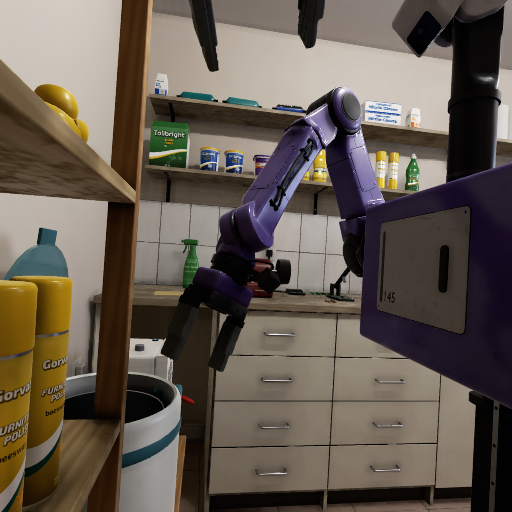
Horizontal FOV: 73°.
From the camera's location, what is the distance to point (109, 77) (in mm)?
1386

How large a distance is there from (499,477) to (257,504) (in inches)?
47.98

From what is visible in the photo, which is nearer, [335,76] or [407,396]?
[407,396]

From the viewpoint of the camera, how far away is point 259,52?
2030 mm

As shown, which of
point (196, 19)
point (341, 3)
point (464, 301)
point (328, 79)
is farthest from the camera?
point (328, 79)

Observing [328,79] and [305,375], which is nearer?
[305,375]

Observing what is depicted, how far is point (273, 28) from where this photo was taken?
2016mm

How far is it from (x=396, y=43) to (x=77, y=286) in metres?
2.223

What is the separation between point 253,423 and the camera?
140.0cm

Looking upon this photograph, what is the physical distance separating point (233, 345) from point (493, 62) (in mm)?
559

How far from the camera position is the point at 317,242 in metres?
2.066

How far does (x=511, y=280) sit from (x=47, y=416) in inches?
18.34

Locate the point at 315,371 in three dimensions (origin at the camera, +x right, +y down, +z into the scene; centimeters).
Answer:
(25.1, 48.7, 144.1)

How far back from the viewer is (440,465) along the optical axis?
59.93 inches

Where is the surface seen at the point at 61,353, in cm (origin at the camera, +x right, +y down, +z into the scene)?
(-19.3, 9.7, 34.0)

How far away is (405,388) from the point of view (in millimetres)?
1501

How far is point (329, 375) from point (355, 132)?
107.3 cm

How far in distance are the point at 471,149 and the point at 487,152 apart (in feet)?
0.067

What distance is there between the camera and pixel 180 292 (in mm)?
1595

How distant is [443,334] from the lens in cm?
41.8

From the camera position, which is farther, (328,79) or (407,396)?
(328,79)

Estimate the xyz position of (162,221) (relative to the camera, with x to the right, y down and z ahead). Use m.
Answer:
(-0.529, -0.195, 1.932)

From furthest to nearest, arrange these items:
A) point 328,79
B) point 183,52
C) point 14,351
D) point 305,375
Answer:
point 328,79 > point 183,52 > point 305,375 > point 14,351
